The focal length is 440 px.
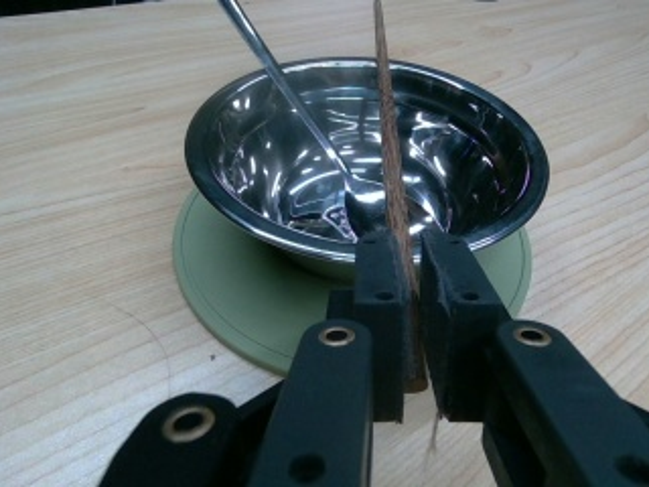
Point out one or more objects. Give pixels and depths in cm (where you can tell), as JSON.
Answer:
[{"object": "steel bowl", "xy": [240, 132], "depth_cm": 19.1}, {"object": "thin wooden stick", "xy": [386, 143]}, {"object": "spoon", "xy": [282, 86], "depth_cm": 20.2}]

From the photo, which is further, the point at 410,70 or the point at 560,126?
the point at 560,126

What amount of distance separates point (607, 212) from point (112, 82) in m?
0.310

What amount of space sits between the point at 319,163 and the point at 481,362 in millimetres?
150

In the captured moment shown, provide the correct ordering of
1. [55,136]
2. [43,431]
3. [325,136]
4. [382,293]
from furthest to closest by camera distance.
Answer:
1. [55,136]
2. [325,136]
3. [43,431]
4. [382,293]

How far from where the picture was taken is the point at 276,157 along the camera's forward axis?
0.203 m

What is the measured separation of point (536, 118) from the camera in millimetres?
284

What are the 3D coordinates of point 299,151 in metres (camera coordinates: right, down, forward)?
(-0.011, -0.043, 0.209)

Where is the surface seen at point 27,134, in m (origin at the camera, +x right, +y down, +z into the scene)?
(-0.161, -0.059, 0.254)

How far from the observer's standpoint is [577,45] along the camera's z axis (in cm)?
37.5

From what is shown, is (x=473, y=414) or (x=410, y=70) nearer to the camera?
(x=473, y=414)

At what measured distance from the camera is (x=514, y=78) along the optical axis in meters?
0.324

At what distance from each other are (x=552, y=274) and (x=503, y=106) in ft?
0.257

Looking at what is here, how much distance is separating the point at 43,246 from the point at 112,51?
0.638 ft

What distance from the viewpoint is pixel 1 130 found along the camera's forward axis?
255 millimetres

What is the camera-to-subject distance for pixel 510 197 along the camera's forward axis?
0.511 ft

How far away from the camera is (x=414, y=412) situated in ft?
0.483

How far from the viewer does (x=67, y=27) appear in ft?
1.160
